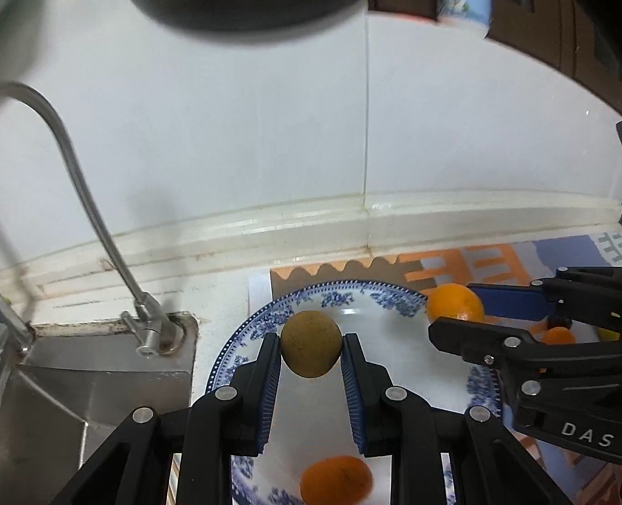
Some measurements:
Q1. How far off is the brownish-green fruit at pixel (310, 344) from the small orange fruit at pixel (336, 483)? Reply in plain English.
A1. That's roughly 0.081m.

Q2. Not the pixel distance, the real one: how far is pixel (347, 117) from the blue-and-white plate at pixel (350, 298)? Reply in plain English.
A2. About 0.163m.

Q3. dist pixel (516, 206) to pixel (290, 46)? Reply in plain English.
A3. roughly 0.335m

